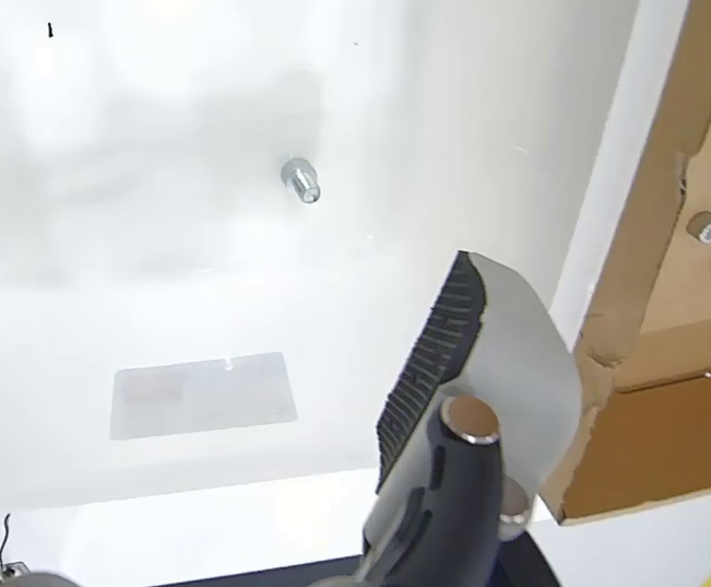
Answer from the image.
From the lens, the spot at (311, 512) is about 352 millimeters away.
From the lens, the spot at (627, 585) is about 2588 millimeters away.
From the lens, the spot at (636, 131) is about 117 millimeters away.
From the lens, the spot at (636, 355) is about 328 millimeters away.
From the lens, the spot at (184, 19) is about 157 millimeters away.
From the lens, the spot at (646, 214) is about 190 millimeters away.
